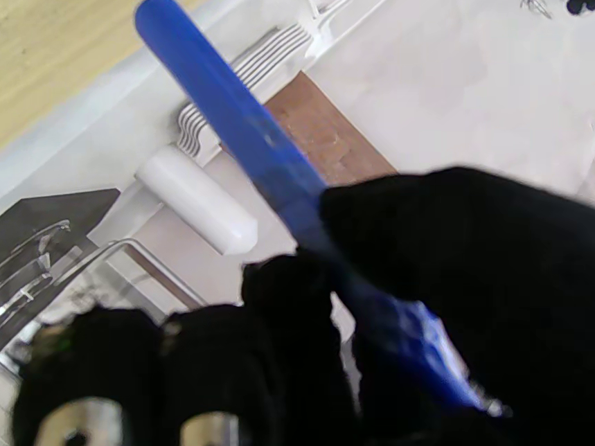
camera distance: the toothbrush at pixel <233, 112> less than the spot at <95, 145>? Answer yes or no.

Yes

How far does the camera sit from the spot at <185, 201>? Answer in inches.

~18.9 inches

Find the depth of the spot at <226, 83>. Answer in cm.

~11.4 centimeters

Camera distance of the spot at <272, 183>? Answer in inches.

~4.2 inches

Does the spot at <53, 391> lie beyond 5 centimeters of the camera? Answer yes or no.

Yes

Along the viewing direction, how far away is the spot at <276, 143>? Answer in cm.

~10.8 centimeters

